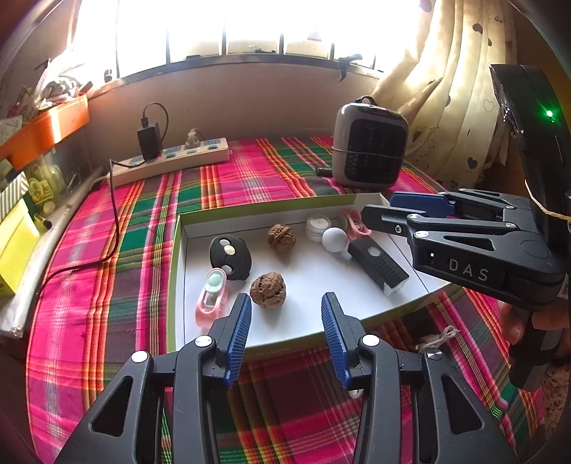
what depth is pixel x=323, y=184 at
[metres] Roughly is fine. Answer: Roughly 0.33 m from the viewpoint.
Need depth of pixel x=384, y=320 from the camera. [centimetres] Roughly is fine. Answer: About 15 cm from the camera.
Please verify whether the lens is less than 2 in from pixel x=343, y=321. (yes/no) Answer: no
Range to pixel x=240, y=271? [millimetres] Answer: It's roughly 188 mm from the lens.
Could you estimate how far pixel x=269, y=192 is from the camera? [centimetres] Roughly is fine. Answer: Somewhere near 30 cm.
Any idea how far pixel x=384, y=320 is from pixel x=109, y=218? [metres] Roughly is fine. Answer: That's roughly 0.37 m.
